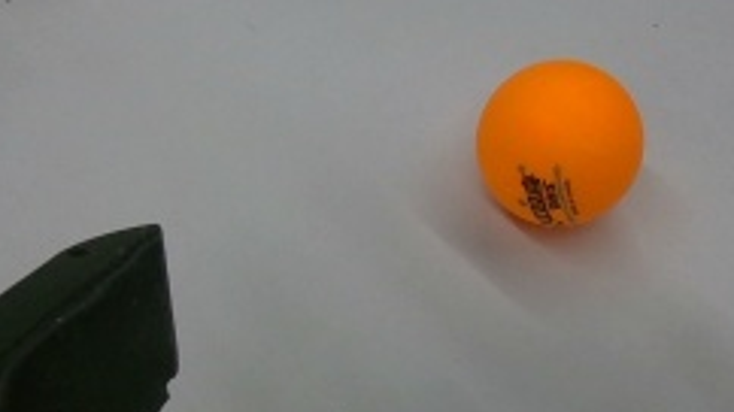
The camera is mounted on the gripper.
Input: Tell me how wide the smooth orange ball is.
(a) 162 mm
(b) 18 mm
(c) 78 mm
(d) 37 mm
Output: (d) 37 mm
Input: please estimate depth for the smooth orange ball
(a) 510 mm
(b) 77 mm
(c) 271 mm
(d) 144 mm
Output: (d) 144 mm
